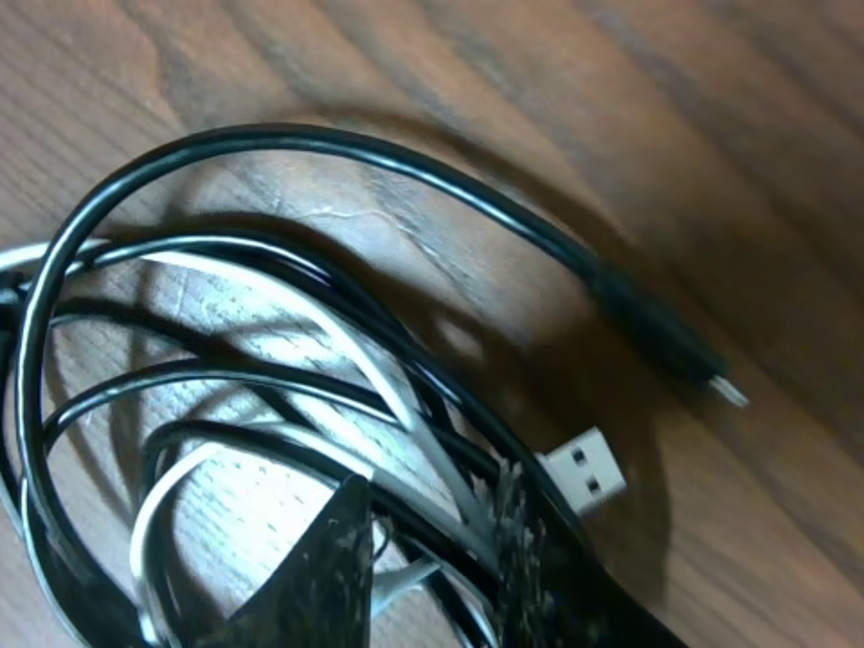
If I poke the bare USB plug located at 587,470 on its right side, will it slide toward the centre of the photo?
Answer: Yes.
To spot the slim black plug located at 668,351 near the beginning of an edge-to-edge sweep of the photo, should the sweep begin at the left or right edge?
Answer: Right.
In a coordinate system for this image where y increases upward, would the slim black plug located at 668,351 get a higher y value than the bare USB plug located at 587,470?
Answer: Yes.
